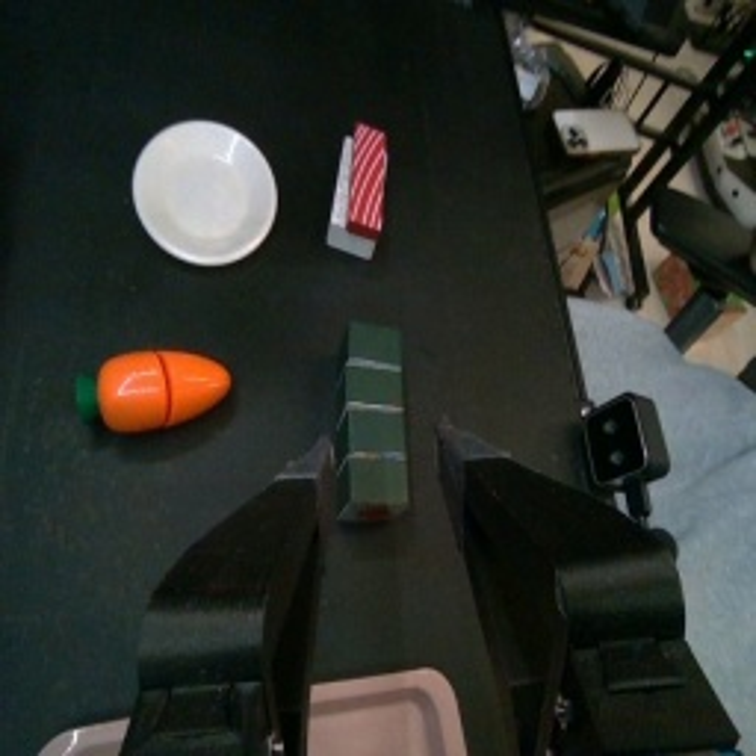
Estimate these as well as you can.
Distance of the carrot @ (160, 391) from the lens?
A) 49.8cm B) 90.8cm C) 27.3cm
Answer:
C
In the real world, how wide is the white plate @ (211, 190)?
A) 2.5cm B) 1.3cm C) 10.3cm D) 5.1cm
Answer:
C
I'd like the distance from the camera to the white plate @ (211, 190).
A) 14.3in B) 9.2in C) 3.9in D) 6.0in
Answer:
A
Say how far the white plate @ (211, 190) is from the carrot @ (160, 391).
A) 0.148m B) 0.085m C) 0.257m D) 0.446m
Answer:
A
